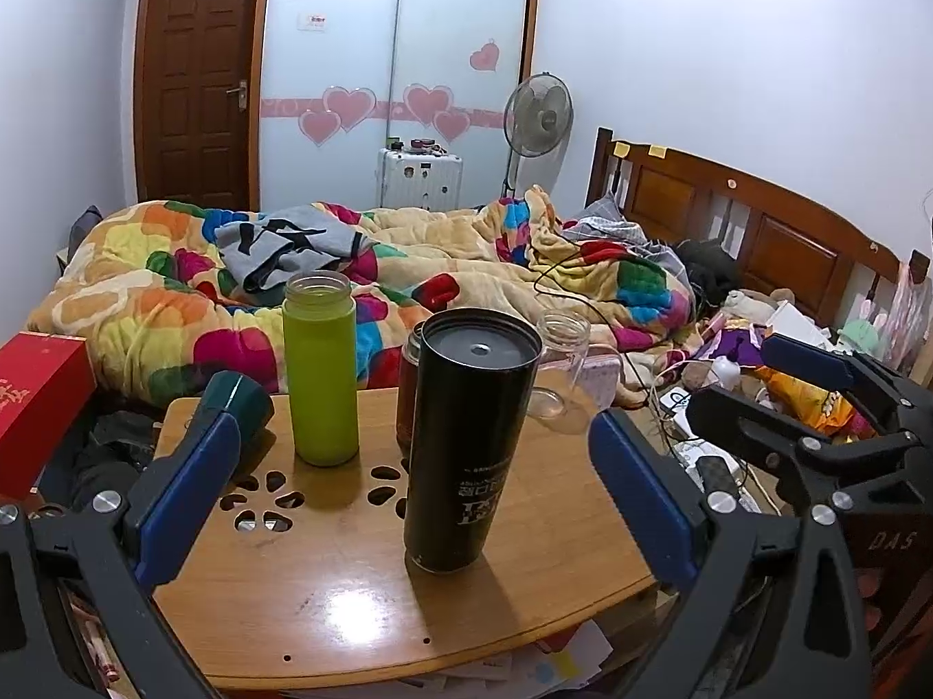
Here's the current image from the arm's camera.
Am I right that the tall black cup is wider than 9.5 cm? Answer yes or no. No.
